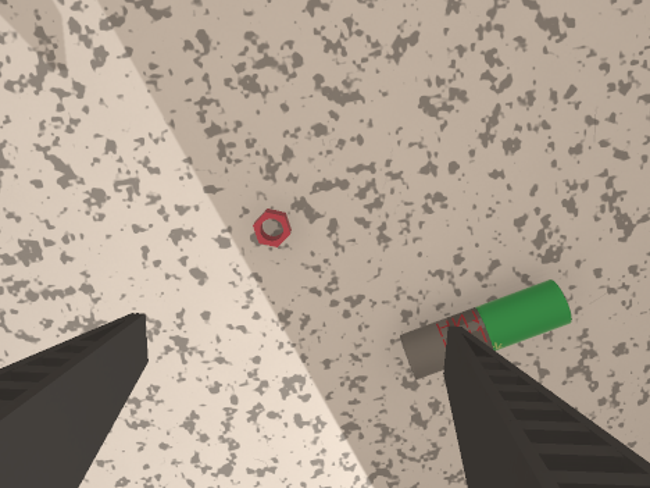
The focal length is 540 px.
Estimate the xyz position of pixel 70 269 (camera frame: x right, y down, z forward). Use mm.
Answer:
(-76, 7, 166)

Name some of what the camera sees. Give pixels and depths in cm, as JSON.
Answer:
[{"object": "battery", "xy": [489, 326], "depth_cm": 15.7}, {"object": "nut", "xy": [268, 238], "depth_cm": 16.0}]

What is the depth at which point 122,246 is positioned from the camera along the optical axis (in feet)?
0.539

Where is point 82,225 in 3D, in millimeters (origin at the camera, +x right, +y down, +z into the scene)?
(-71, -5, 162)

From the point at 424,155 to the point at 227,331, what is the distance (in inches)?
3.21

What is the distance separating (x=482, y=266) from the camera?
0.165m

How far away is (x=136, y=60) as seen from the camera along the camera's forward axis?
5.86 inches

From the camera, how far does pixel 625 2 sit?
143 mm

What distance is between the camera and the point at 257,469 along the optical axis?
0.187 metres

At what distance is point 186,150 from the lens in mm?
156

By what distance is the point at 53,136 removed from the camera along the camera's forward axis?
0.155 metres

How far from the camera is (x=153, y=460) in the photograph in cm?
18.6

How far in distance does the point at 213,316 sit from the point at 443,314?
7.2cm
